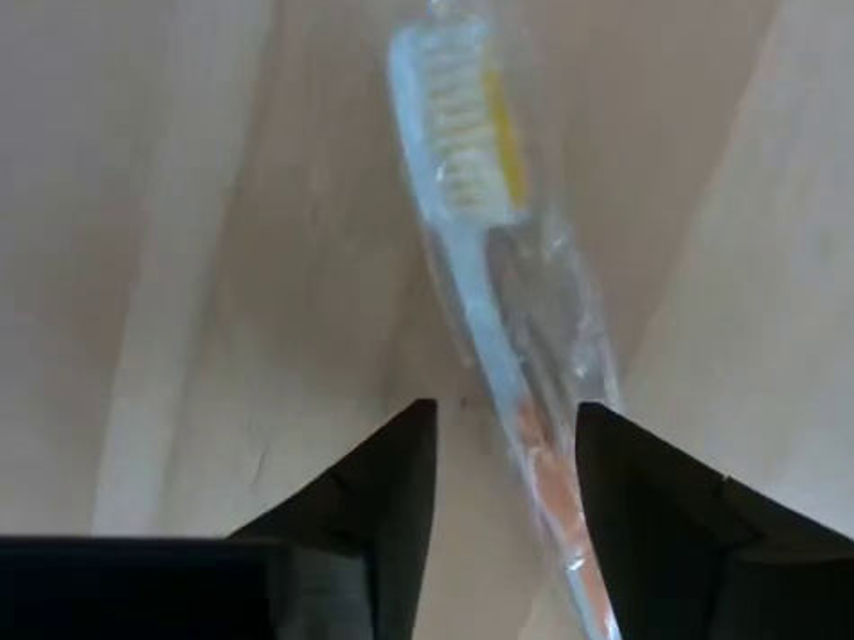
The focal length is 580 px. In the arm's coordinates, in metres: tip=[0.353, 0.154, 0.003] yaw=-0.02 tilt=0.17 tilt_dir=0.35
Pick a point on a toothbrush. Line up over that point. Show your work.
Toothbrush: pixel (452, 110)
Spot straight below the gripper: (502, 421)
Error right in the image: about -0.009 m
Error up in the image: about 0.056 m
Image right, in the arm's axes = (cos(yaw), sin(yaw)) = (cos(-0.02), sin(-0.02)) = (1.000, -0.020)
Image up, in the arm's axes = (-sin(yaw), cos(yaw)) = (0.020, 1.000)
Move = error right * image right + error up * image up = -0.009 * (1.000, -0.020) + 0.056 * (0.020, 1.000) = (-0.008, 0.056) m
Goal = tip + move = (0.353, 0.154) + (-0.008, 0.056) = (0.345, 0.210) m
Length of the move = sqrt((-0.008)^2 + 0.056^2) = 0.057 m
Lined up to begin with (within 0.02 m)? 0.057 >= 0.02, so no
